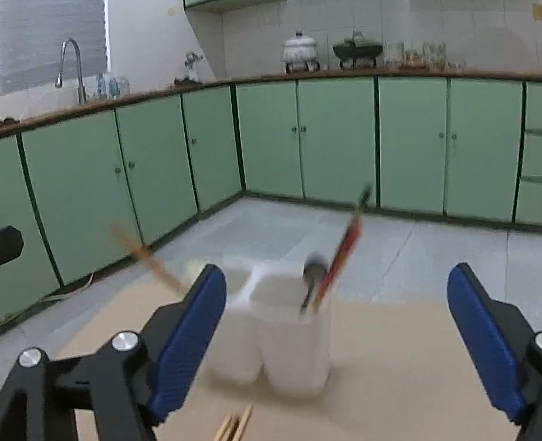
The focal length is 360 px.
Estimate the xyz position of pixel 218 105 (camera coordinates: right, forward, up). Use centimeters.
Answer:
(-33.5, 210.9, 68.7)

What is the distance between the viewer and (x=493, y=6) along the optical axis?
4.967ft

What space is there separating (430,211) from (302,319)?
5.401 feet

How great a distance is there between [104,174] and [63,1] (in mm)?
1131

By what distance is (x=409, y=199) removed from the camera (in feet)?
5.87

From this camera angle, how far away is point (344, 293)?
1351 millimetres

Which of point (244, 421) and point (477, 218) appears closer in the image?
point (244, 421)

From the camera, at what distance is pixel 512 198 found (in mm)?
1455

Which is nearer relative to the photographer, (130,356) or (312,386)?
(130,356)

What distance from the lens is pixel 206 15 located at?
97.34 inches

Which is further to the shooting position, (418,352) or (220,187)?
(220,187)

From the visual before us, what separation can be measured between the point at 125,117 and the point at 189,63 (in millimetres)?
997

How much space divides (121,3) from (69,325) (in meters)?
1.89

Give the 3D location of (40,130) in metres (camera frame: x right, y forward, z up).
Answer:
(-0.985, 1.252, 0.332)

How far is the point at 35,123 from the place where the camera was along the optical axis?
1225 millimetres

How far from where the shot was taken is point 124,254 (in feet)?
5.55

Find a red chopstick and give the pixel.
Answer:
(345, 249)

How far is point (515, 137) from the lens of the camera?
52.62 inches
